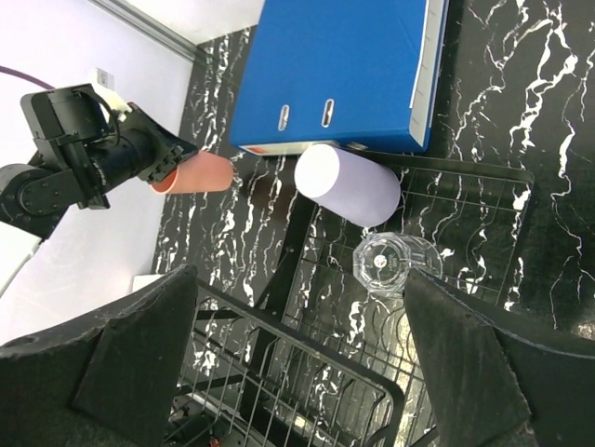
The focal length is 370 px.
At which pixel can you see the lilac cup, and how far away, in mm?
(349, 184), 395 mm

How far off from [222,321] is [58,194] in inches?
14.80

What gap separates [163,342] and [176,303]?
0.01m

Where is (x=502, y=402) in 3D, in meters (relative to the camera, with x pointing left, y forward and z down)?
(-0.042, 0.075, 0.036)

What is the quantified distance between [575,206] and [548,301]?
104 millimetres

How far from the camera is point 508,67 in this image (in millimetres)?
442

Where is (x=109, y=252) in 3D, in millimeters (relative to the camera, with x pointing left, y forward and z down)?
(417, 786, 55)

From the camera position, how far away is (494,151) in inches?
17.19

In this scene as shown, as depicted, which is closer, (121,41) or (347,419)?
(347,419)

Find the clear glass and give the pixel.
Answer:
(390, 264)

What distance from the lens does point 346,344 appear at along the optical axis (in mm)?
512

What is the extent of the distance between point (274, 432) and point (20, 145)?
0.66 m

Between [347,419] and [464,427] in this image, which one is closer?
[464,427]

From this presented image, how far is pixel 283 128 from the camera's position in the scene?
0.55m

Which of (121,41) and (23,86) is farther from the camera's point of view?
(121,41)

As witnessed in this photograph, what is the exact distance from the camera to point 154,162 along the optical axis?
0.50 m

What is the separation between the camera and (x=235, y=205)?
0.70 meters

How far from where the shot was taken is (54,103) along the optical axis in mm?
373

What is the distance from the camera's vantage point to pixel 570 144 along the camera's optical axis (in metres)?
0.39
